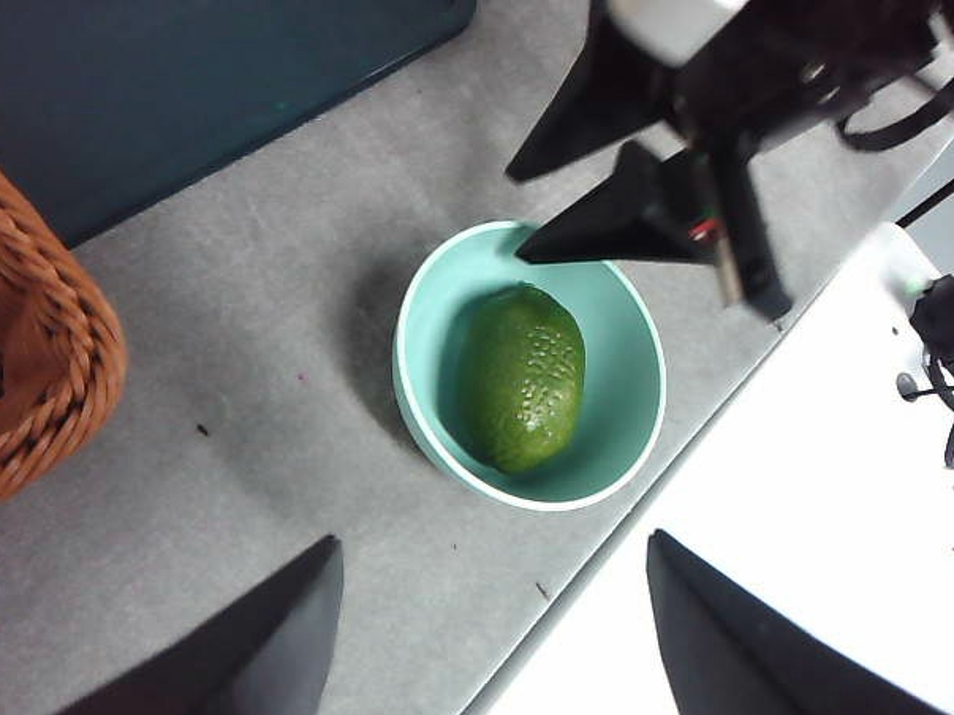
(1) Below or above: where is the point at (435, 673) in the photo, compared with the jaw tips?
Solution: below
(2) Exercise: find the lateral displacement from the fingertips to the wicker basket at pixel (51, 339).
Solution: 0.134 m to the left
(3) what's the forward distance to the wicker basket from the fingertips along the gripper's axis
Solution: 0.101 m
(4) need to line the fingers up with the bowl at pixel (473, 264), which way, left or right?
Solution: left
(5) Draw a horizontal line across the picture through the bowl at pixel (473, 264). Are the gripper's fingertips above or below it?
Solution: below
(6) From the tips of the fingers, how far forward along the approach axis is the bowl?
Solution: 0.209 m
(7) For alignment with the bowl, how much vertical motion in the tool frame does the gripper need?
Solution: 0.008 m up
